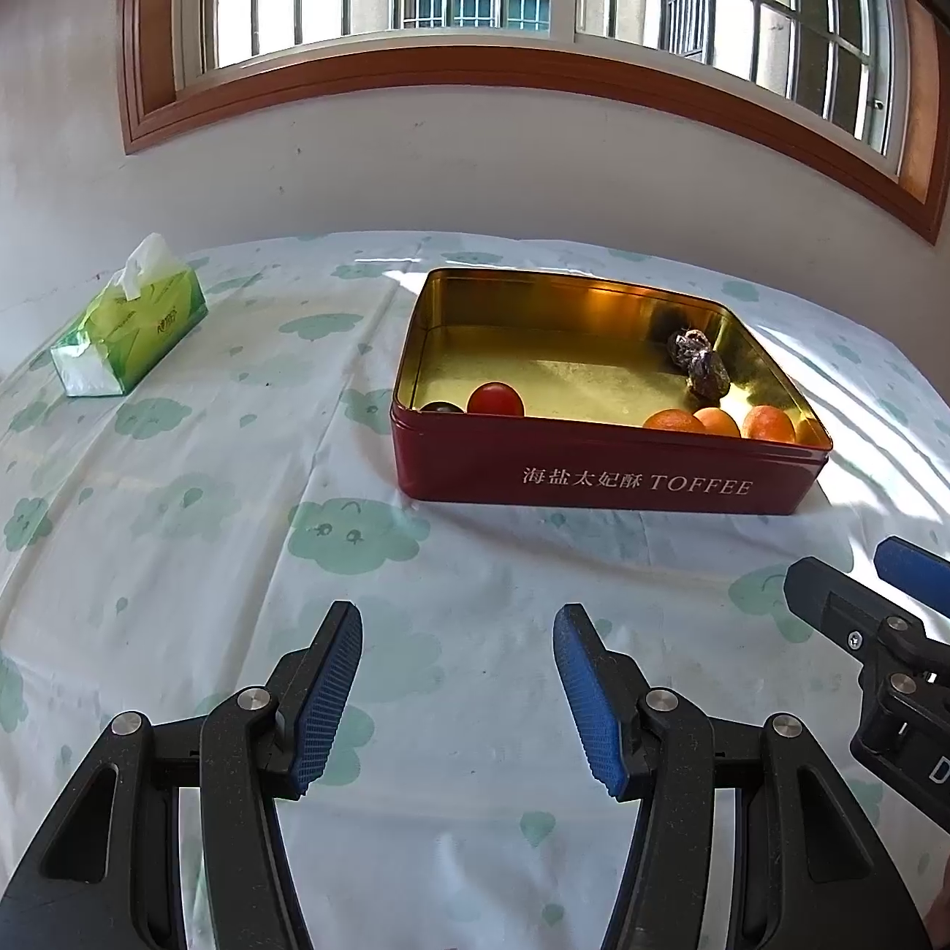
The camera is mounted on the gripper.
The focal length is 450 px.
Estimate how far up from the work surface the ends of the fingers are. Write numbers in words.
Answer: Four centimetres.
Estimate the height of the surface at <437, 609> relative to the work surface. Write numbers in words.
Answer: Zero centimetres.
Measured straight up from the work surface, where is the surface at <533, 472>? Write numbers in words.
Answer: Two centimetres.
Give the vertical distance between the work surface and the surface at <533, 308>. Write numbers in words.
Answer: Two centimetres.
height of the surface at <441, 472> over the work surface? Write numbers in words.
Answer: Two centimetres.
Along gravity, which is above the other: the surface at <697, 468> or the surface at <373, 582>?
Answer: The surface at <697, 468>.
